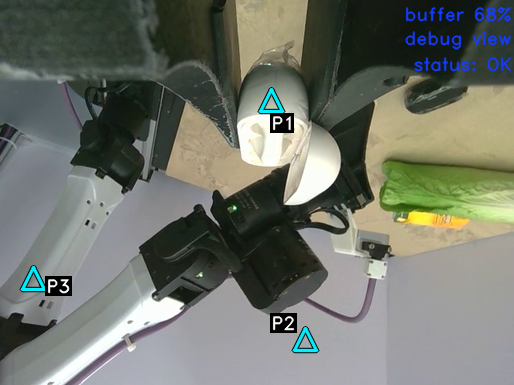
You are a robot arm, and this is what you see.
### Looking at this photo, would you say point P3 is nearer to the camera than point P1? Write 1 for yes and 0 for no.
0

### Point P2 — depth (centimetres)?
Around 77.0cm.

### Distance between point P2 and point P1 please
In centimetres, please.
Around 79.4cm.

